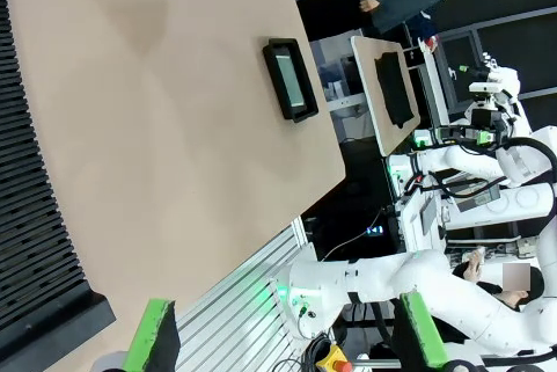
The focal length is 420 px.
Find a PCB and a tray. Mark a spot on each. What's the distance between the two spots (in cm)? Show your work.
PCB: pixel (294, 80), depth ~ 95.3 cm
Tray: pixel (272, 68), depth ~ 87.4 cm
Offset across the image ~ 4.8 cm
Depth offset = 95.3 - 87.4 = 7.9 cm
Total distance = sqrt(offset across the image**2 + depth offset**2) = sqrt(4.8**2 + 7.9**2) = 9.2 cm
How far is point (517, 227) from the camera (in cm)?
474.3
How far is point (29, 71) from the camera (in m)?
0.402
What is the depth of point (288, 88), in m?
0.916
